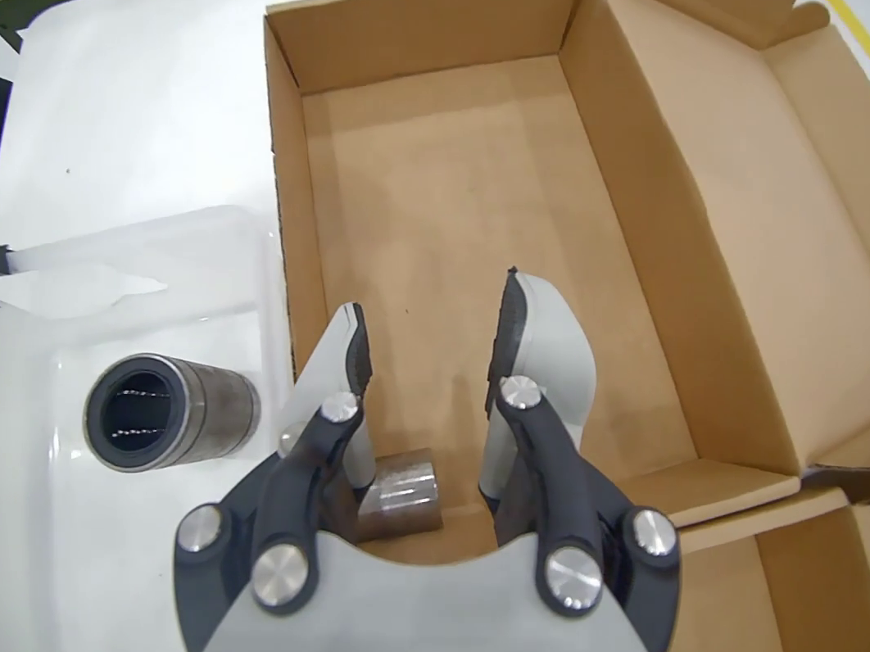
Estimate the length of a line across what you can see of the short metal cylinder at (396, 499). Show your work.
True size ~ 3.7 cm
Edge pixels: (391, 457), (401, 535)
Size in pixels = sqrt((401 - 391)**2 + (535 - 457)**2) = 79 px
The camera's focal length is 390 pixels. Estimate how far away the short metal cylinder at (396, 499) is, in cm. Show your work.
Distance from the camera = focal length * true size / size in pixels = 390 * 3.7 / 79 = 18.3 cm
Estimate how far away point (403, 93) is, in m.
0.286
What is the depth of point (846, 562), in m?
0.155
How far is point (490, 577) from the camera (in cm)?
5.7
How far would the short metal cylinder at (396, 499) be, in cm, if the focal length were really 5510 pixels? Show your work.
Distance from the camera = focal length * true size / size in pixels = 5510 * 3.7 / 79 = 258.1 cm
